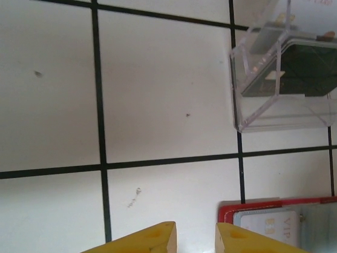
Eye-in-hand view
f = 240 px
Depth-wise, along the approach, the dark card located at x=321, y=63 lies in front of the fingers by 10.1 centimeters.
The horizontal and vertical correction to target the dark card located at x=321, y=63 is 8.5 centimeters to the right and 5.1 centimeters up.
